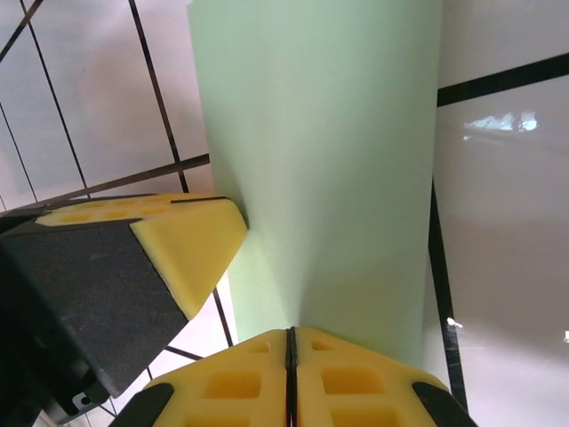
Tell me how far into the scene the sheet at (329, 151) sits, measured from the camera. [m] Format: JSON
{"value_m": 0.098}

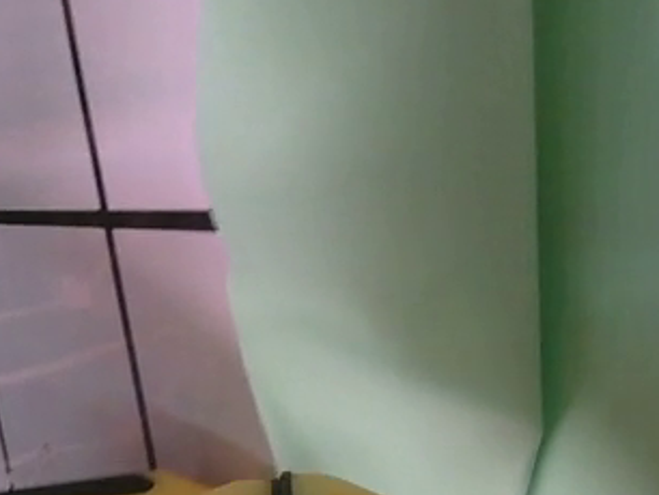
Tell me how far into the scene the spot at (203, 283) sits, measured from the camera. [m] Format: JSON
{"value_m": 0.155}

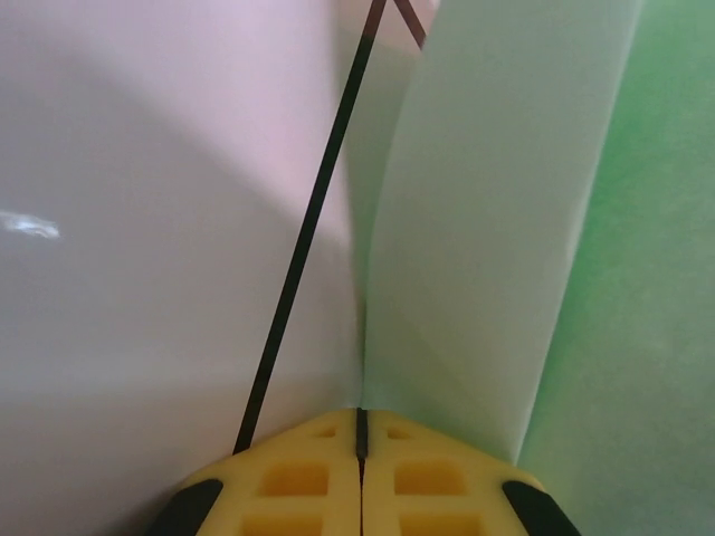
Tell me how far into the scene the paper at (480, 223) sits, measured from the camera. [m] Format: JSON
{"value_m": 0.069}

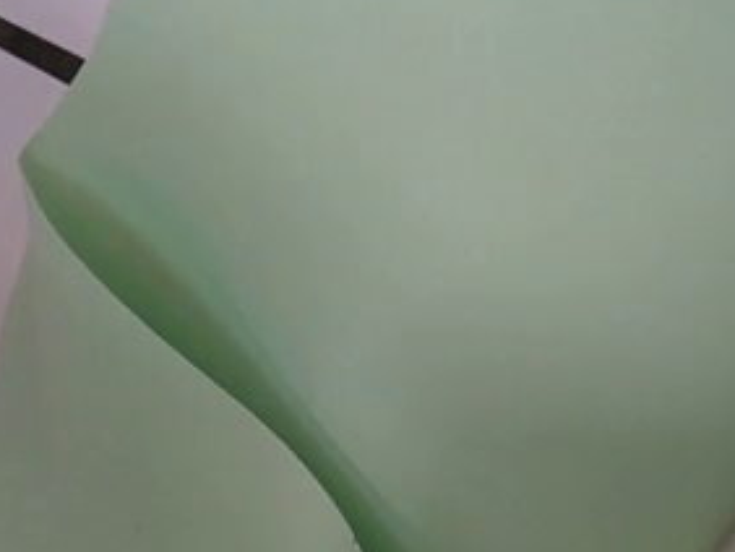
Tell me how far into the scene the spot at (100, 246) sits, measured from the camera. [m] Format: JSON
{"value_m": 0.127}

